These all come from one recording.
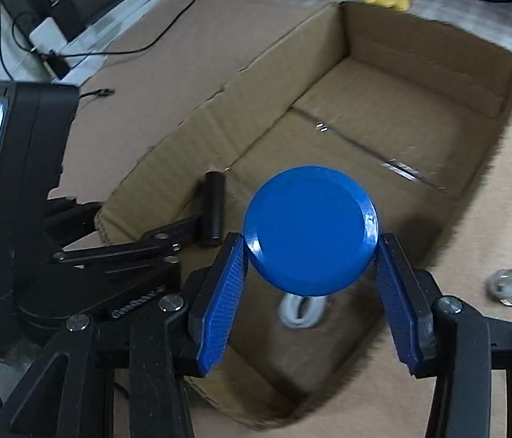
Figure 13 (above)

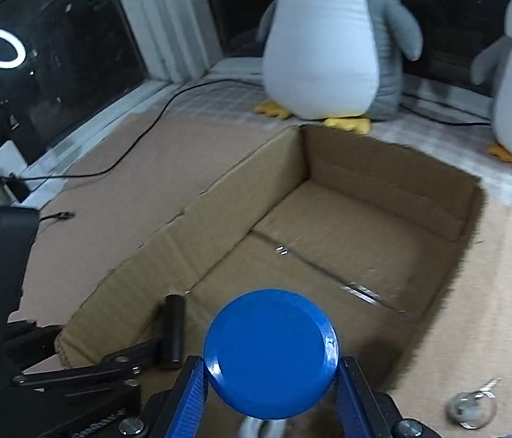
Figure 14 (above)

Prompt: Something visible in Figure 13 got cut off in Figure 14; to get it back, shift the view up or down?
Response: down

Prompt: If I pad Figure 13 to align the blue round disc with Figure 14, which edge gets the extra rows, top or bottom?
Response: top

